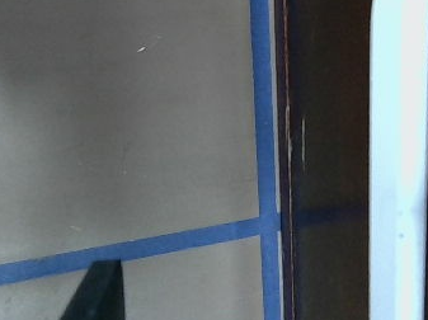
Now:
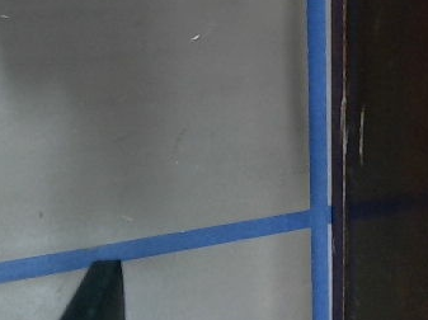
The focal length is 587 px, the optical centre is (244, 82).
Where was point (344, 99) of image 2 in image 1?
[288, 108]
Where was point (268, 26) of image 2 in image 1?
[213, 37]
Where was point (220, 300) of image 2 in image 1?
[171, 308]
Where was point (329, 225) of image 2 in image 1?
[278, 232]
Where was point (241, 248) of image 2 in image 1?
[191, 256]
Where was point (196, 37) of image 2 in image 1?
[142, 49]
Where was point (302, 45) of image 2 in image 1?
[248, 55]
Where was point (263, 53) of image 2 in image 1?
[209, 64]
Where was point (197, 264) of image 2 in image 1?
[147, 273]
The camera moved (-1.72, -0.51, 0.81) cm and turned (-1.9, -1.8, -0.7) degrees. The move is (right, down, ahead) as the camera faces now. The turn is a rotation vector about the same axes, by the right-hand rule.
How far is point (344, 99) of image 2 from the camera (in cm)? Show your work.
In image 1: (288, 108)
Lens distortion: small
Corrected for the turn = (288, 108) rotated by (1.9, 1.8, 0.7) degrees = (306, 89)
Disparity in x = 306 - 344 = -38 px
Pixels from centre = 306 - 244 = 62 px
Depth = (focal length × move right - pixels from centre × move ahead) / disparity = (587 × (-1.72) - 62 × 0.81) / (-38) = (-1009.64 - 50.22) / (-38) = -1059.86 / (-38) = 27.9 cm
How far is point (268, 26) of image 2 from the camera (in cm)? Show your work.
In image 1: (213, 37)
Lens distortion: small
Corrected for the turn = (213, 37) rotated by (1.9, 1.8, 0.7) degrees = (232, 17)
Disparity in x = 232 - 268 = -36 px
Pixels from centre = 232 - 244 = -12 px
Depth = (focal length × move right - pixels from centre × move ahead) / disparity = (587 × (-1.72) - (-12) × 0.81) / (-36) = (-1009.64 - (-9.72)) / (-36) = -999.92 / (-36) = 27.8 cm
